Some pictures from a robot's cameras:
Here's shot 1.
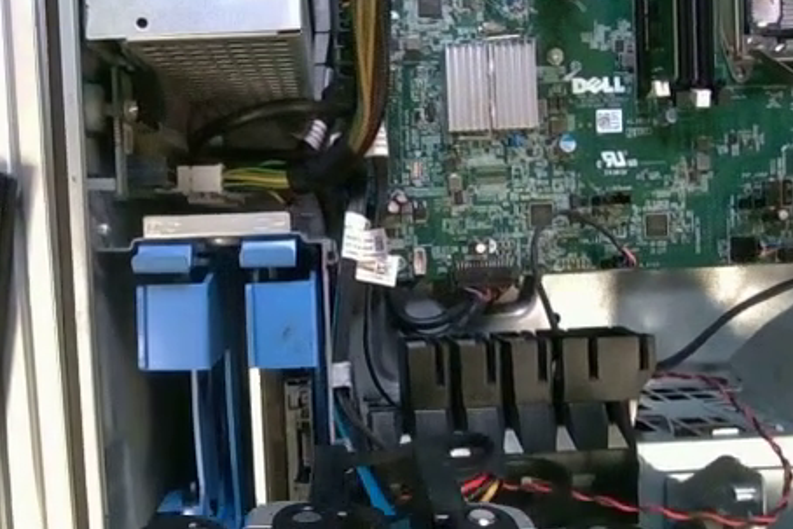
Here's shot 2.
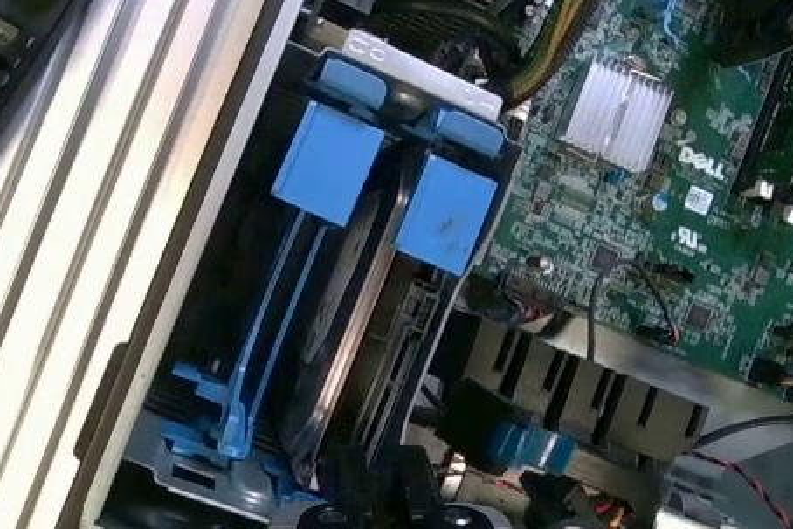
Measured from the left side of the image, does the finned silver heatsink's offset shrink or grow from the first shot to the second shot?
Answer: grow
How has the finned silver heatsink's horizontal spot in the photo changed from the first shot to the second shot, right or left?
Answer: right
